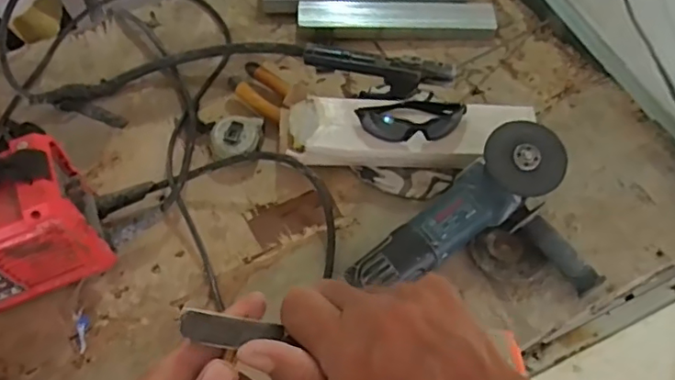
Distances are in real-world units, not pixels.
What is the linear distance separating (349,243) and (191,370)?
45.0 cm

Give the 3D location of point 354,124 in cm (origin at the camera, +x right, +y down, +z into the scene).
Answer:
(2.1, -8.3, 72.1)

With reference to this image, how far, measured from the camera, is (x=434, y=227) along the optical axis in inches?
25.58

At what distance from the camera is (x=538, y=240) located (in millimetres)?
672

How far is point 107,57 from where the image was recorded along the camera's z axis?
0.832 metres

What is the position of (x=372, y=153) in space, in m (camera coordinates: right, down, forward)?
(0.043, -0.045, 0.704)

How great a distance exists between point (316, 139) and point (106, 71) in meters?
0.352

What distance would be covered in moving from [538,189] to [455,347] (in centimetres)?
42.7

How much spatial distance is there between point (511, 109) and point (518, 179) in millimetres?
143

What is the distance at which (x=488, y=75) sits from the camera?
829 mm

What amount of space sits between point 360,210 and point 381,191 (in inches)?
1.51

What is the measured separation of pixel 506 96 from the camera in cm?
81.2

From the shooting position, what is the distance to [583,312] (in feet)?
2.186

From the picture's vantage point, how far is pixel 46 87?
2.670ft

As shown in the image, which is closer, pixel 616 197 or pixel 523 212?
pixel 523 212

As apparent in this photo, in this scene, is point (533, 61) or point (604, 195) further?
point (533, 61)

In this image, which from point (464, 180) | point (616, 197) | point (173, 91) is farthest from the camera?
point (173, 91)

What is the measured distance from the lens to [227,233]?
704 mm

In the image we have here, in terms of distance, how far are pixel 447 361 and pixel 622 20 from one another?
2.360ft

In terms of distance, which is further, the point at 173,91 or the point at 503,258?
the point at 173,91

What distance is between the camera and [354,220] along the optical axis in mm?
718

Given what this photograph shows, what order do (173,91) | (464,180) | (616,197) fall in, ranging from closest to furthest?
1. (464,180)
2. (616,197)
3. (173,91)

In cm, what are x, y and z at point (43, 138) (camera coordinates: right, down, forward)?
(-30.6, -5.4, 58.9)
